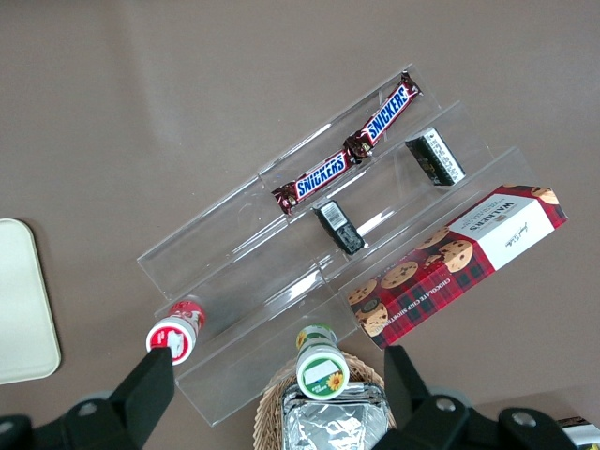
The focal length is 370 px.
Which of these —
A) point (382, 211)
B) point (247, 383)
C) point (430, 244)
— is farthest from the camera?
point (382, 211)

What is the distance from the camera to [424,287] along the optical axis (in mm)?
382

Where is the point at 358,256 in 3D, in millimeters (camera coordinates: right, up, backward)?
(69, -45, -487)

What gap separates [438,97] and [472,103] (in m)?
0.055

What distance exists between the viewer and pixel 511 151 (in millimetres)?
506

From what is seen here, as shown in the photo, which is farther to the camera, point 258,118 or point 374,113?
point 258,118

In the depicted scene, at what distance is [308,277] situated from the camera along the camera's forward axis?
591mm

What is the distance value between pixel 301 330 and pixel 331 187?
0.210 m

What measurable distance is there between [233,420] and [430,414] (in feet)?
2.049

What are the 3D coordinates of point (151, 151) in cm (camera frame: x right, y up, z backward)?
(-23.6, 10.8, -57.0)

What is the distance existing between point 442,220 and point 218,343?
39.9cm

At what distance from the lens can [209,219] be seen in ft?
1.898

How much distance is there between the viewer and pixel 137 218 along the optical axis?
0.577m

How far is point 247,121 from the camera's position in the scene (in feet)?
1.879

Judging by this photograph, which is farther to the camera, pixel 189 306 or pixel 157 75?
pixel 157 75

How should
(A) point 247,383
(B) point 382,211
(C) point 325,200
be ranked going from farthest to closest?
(B) point 382,211, (A) point 247,383, (C) point 325,200

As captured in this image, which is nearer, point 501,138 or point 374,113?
point 374,113

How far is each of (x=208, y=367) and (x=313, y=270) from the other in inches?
8.42

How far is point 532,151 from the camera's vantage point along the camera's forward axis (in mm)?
600

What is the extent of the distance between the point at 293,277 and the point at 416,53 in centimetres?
39.8

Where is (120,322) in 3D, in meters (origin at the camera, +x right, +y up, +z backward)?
(-0.294, -0.160, -0.594)

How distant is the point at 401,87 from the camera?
51.9 centimetres

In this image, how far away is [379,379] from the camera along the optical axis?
56.2cm
